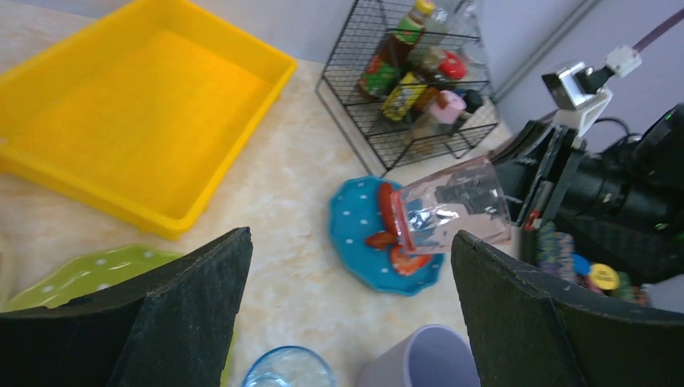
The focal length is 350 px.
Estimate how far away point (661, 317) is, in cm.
6.1
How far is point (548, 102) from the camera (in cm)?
90.8
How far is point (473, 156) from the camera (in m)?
0.781
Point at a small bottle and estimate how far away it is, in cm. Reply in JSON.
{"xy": [378, 76], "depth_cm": 61.7}
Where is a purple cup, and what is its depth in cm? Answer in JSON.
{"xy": [431, 360], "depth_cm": 37.1}
